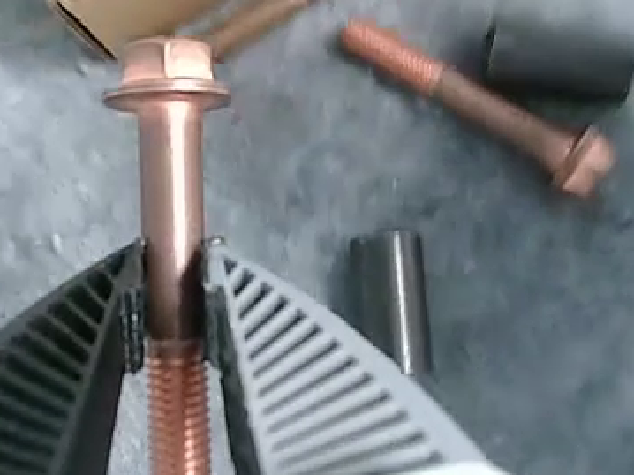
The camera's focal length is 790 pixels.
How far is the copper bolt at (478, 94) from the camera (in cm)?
20.4
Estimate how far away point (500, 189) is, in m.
0.212
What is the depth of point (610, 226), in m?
0.205
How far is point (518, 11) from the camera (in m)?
0.221
